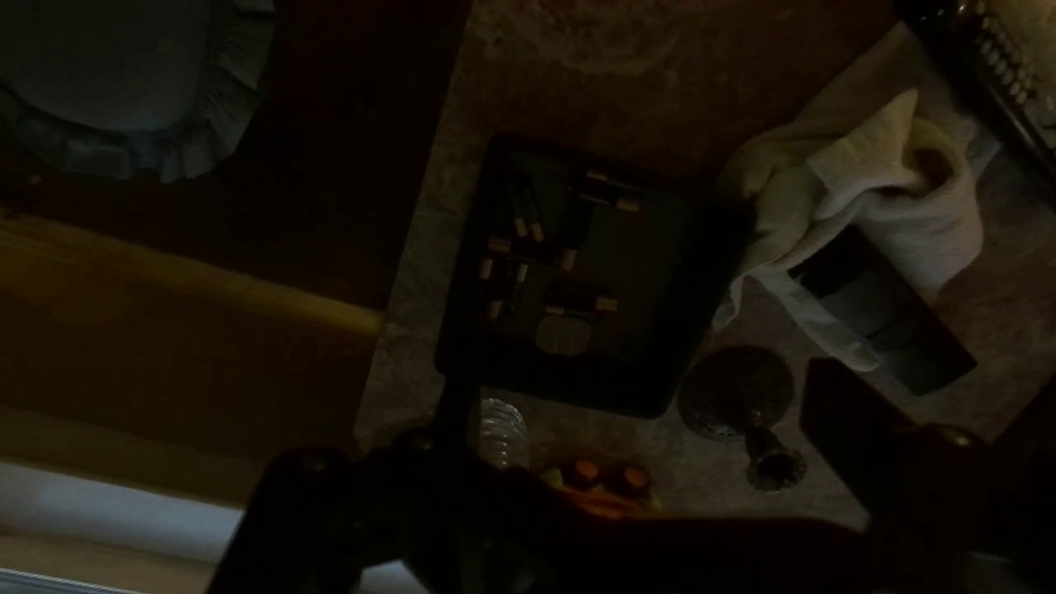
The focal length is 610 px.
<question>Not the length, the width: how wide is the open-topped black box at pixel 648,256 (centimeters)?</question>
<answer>Close to 17.6 centimeters.</answer>
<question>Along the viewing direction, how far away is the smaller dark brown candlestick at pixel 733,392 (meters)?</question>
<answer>Maybe 0.479 meters.</answer>
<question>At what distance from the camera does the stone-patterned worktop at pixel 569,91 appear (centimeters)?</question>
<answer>Around 38.5 centimeters.</answer>
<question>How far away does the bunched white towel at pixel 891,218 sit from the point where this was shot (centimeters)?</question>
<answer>36.1 centimeters.</answer>
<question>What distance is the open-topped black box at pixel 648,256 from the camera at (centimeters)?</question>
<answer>Roughly 43.3 centimeters.</answer>
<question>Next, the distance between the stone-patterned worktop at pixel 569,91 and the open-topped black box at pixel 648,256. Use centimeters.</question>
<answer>Estimated: 12.8 centimeters.</answer>
